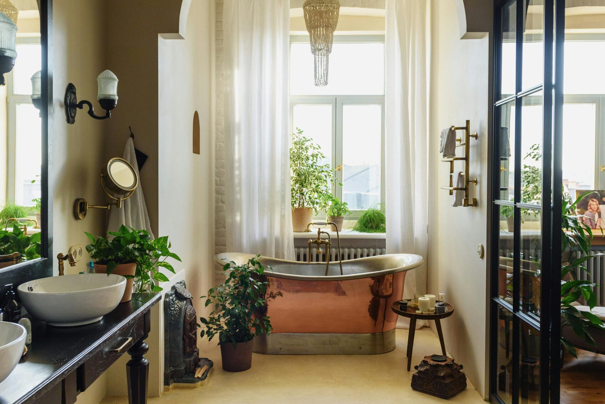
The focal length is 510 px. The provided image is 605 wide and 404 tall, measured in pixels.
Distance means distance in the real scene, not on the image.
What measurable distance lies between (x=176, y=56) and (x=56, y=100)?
3.83ft

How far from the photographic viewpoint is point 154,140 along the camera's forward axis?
2.92 m

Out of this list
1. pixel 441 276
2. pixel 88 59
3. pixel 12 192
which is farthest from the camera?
pixel 441 276

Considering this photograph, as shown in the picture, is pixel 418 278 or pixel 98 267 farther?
pixel 418 278

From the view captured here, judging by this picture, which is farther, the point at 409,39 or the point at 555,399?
the point at 409,39

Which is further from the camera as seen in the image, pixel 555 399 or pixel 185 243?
pixel 185 243

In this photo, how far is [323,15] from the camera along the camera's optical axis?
3.90 metres

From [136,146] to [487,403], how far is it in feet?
8.15

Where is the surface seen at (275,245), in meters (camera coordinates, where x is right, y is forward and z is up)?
(-0.24, 4.55, -0.38)

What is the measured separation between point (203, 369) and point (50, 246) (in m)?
1.45

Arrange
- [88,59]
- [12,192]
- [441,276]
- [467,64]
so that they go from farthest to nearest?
[441,276] > [467,64] > [88,59] > [12,192]

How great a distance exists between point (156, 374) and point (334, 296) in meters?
1.32

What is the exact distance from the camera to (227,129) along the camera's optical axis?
457 cm

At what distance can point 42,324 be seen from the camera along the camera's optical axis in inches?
73.9

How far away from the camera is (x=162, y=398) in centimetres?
306

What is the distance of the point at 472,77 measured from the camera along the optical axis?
313 cm

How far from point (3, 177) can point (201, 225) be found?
2240 mm

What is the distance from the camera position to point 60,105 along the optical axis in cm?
242

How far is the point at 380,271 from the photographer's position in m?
3.74

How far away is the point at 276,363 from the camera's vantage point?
12.0 feet

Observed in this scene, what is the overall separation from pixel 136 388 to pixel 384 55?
3695 millimetres

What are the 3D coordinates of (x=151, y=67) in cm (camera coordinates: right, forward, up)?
(-85, 288, 76)

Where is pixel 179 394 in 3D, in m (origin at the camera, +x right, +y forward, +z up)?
(-0.74, 3.13, -1.16)
